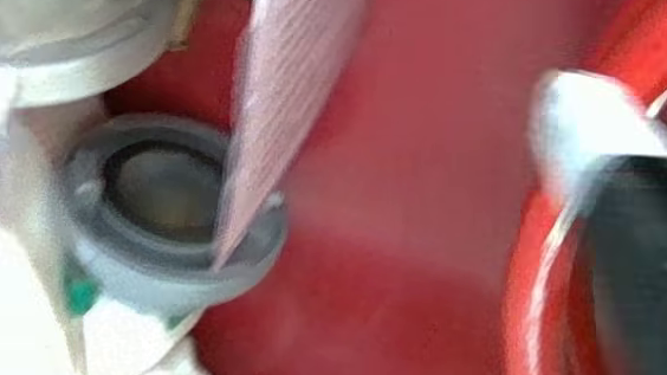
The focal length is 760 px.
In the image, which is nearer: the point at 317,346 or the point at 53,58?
the point at 53,58

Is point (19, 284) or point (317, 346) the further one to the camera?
point (317, 346)

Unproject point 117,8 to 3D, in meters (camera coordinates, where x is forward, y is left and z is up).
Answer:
(0.258, 0.076, 0.062)

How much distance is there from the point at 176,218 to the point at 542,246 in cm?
16.7

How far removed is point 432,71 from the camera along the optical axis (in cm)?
34.5

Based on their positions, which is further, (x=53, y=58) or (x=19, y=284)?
(x=19, y=284)

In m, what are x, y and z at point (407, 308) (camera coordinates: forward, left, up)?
(0.444, -0.039, -0.066)

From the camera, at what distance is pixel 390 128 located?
371 mm

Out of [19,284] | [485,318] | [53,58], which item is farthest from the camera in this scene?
[485,318]

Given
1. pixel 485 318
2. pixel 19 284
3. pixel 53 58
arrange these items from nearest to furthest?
1. pixel 53 58
2. pixel 19 284
3. pixel 485 318

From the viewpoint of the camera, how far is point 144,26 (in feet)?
0.873

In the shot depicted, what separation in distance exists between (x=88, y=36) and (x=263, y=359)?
31.4 cm

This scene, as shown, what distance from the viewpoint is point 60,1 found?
24.2cm

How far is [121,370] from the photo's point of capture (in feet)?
1.247

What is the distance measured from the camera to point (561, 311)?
25.4 cm

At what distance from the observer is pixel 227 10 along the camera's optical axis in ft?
1.111

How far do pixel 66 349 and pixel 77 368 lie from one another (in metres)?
0.018

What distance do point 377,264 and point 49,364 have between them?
179 millimetres

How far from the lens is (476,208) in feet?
1.266

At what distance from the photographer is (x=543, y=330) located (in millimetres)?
267

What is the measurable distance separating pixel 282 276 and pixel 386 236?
3.01 inches

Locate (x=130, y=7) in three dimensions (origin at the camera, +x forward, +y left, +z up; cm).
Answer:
(26.2, 7.2, 6.4)

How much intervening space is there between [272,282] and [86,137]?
162 millimetres
